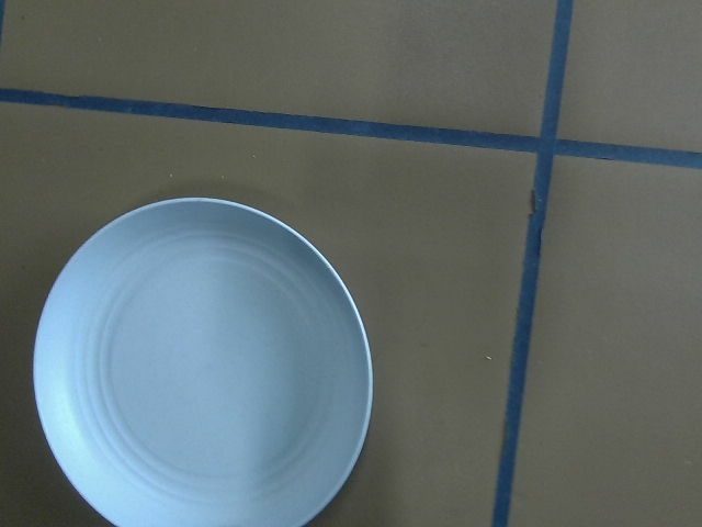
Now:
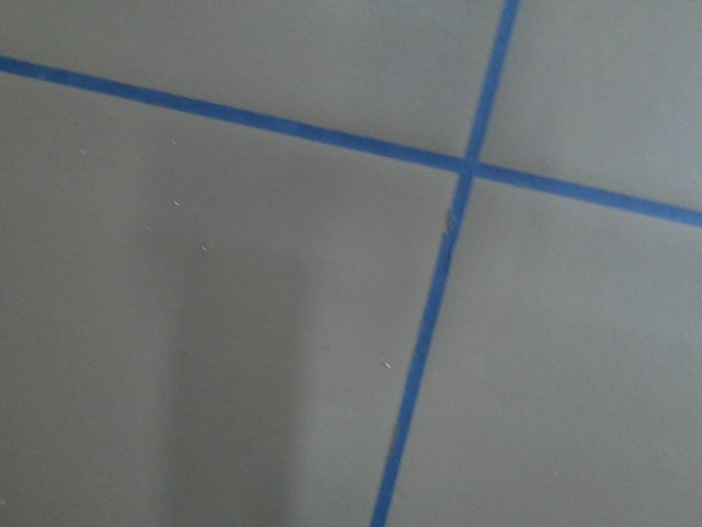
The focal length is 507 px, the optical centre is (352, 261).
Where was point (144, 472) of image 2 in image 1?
out of view
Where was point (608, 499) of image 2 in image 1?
out of view
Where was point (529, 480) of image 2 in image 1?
out of view
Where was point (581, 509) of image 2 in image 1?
out of view
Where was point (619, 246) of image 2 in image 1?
out of view
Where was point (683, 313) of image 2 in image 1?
out of view
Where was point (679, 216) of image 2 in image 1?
out of view
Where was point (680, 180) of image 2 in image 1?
out of view
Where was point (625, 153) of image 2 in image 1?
out of view
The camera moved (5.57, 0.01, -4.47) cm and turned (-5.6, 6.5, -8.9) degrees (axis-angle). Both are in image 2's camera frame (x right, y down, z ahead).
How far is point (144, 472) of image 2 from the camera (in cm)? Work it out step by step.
In image 1: out of view, so can't triangulate
Estimated depth ≈ 34.1 cm
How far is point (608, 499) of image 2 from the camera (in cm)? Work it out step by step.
In image 1: out of view, so can't triangulate
Estimated depth ≈ 34.3 cm
